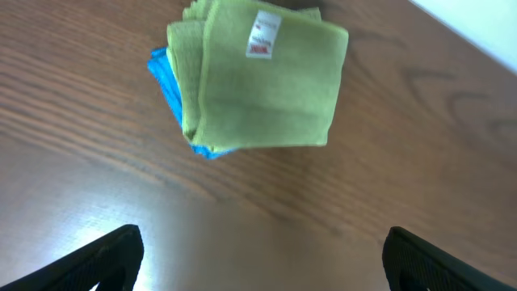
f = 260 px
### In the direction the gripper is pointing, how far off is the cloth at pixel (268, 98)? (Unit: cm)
Around 15.5 centimeters to go.

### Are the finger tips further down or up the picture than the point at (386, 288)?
In the picture, the finger tips appear further up.

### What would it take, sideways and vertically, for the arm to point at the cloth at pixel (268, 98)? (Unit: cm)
Correction is 0.8 centimeters to the right and 0.8 centimeters up.

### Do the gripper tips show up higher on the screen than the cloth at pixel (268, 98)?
No.

